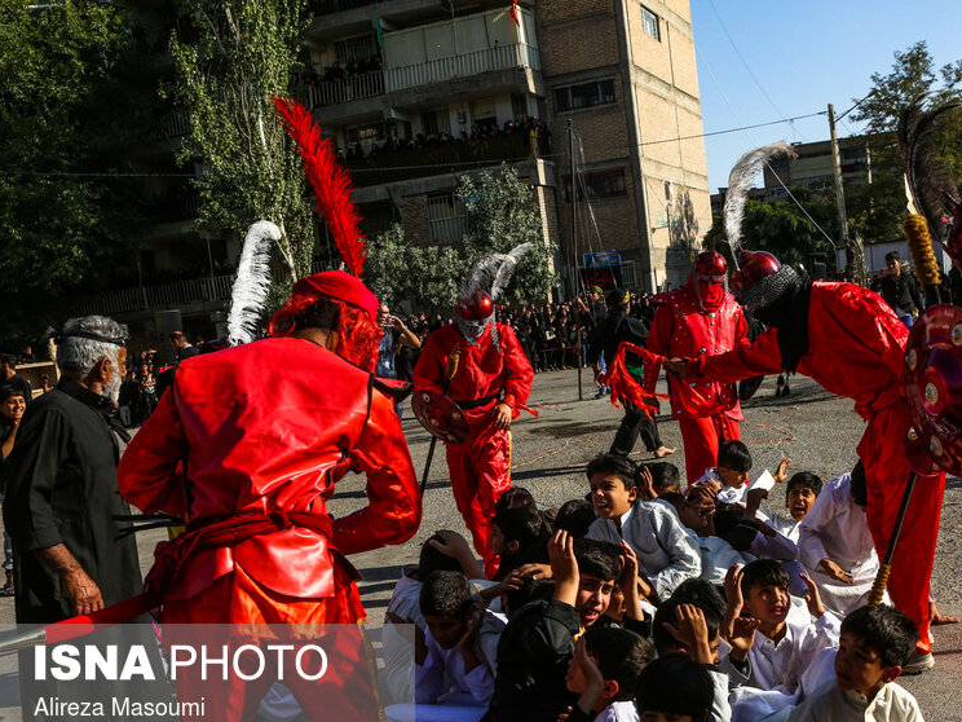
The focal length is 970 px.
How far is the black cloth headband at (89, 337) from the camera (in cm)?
387.3
